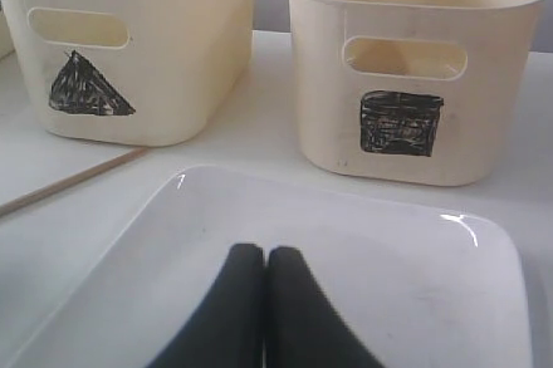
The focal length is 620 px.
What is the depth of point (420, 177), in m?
0.446
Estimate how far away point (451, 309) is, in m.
0.347
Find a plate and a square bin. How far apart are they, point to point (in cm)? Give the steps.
Plate: pixel (367, 285), depth ≈ 36.4 cm
Square bin: pixel (493, 97), depth ≈ 39.9 cm
Gap in the image plane ≈ 14.1 cm
Depth gap = 39.9 - 36.4 = 3.5 cm
Straight-line distance = sqrt(gap in the image plane^2 + depth gap^2) = sqrt(14.1^2 + 3.5^2) = 14.5 cm
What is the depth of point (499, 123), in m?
0.419
